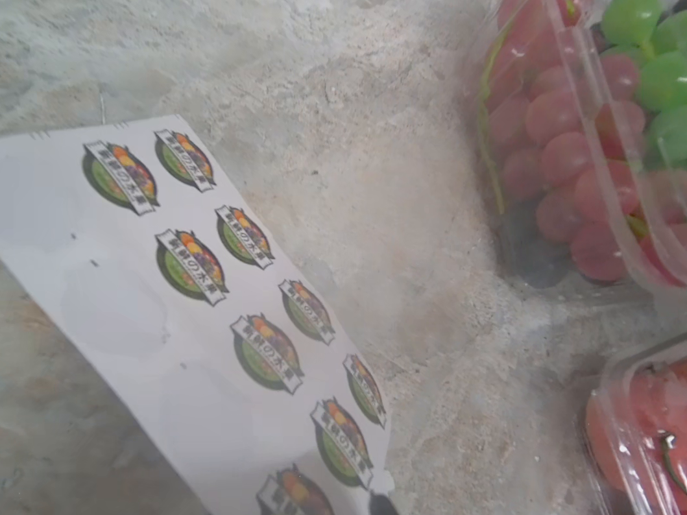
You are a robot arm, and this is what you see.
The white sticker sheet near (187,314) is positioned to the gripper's left.
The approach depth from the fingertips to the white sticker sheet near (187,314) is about 1.8 centimetres.
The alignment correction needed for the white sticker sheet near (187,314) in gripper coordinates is 2.6 centimetres to the left and 3.6 centimetres up.
